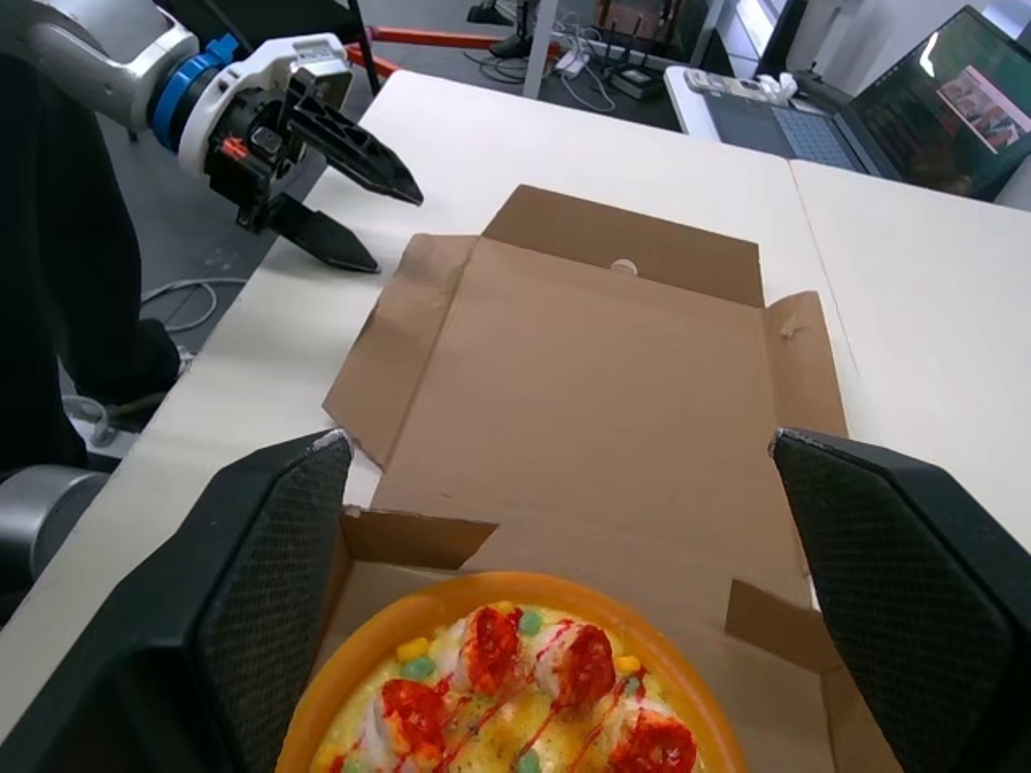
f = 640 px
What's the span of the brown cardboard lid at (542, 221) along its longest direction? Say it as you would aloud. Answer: one hundred eighty millimetres
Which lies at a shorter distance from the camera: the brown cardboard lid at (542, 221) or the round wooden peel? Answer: the round wooden peel
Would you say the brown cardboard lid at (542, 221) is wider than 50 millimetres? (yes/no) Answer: no
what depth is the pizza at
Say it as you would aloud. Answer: two hundred fifteen millimetres
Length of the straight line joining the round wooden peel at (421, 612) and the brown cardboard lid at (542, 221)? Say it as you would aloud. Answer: two hundred eighty millimetres
